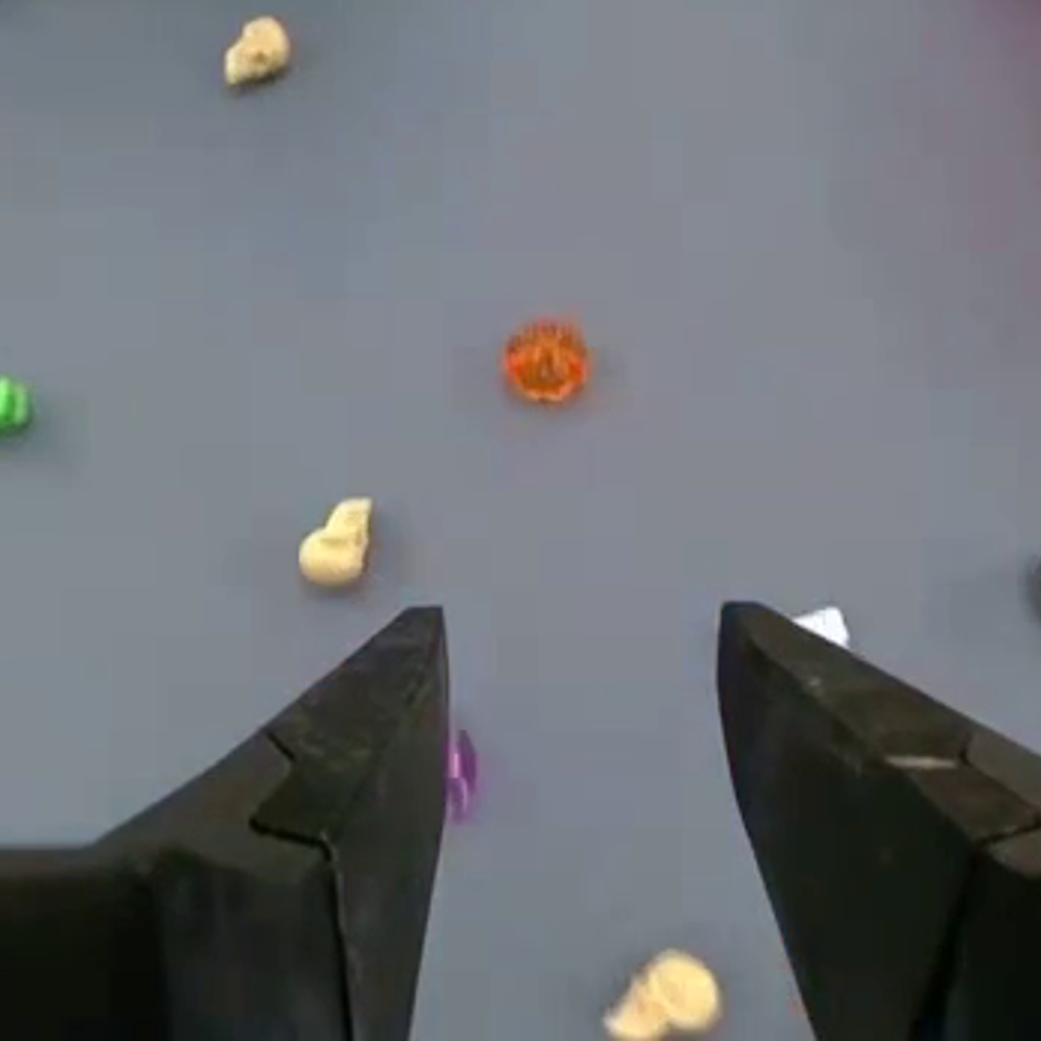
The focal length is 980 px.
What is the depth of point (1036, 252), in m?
0.277
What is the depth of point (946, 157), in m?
0.292
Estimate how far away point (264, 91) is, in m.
0.315
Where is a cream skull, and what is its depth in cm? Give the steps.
Location: (333, 542)
Edges: (336, 504), (336, 587)
Apparent size = 587 − 504 = 83 px
Real size ≈ 2.1 cm
Distance from the camera = focal length × real size / apparent size = 980 × 2.1 / 83 = 24.8 cm
